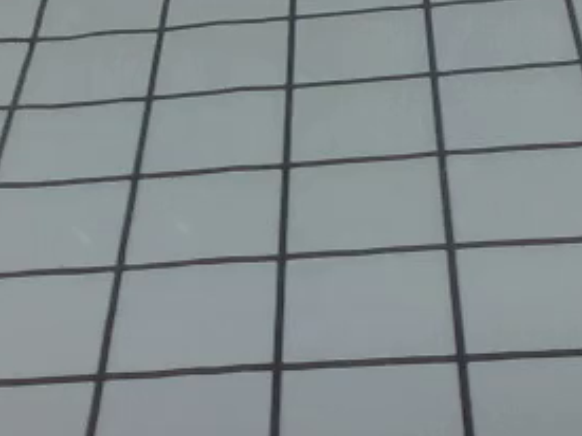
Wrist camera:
[request] Is the surface at (532, 432) farther from the camera than the surface at (20, 170), or is it the other way around?
[reply] The surface at (20, 170)
[request] Estimate how far from the lens the surface at (142, 51) is.
[reply] 44.8 cm
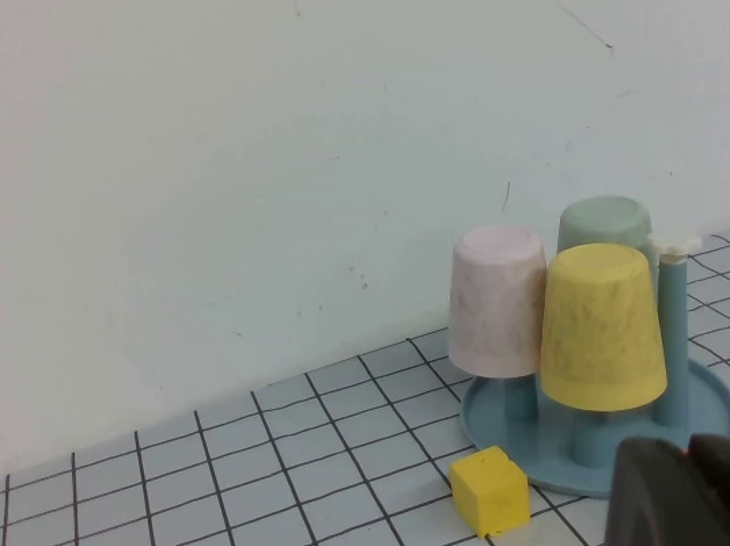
[request] Estimate how far from the lens the surface at (31, 205) is.
[reply] 54.8 cm
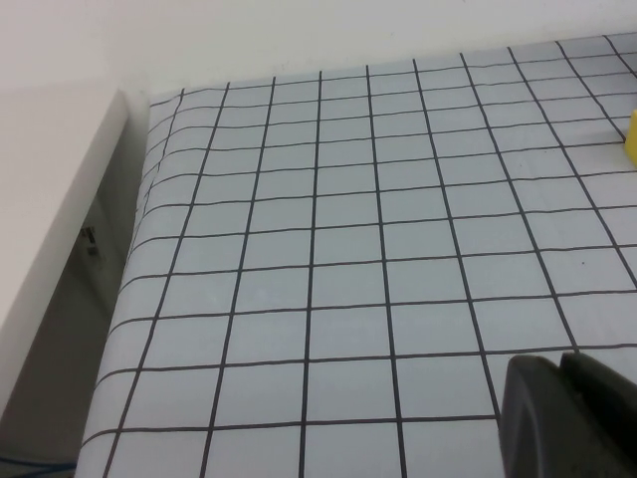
[request] Estimate how far from the lens the surface at (310, 151) is.
[reply] 49.9 cm
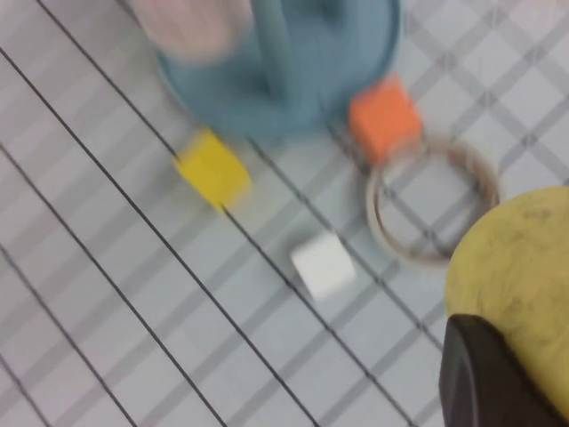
[request] Estimate how far from the lens the surface at (444, 257) is.
[reply] 36.9 cm
